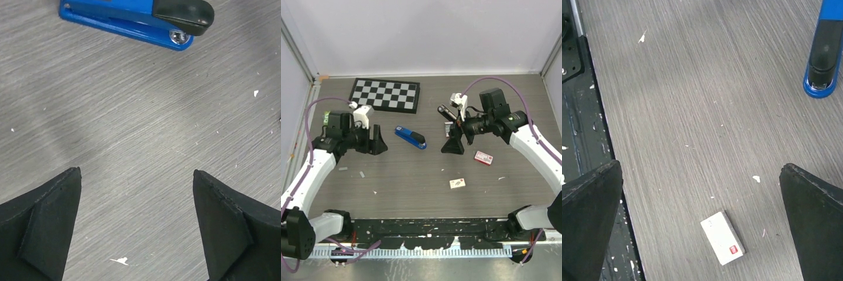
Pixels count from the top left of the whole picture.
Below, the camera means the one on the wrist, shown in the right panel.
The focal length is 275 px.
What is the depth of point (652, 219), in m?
0.380
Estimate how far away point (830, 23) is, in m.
0.287
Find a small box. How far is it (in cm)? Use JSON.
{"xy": [722, 237], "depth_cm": 32.7}
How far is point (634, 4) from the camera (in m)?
0.450
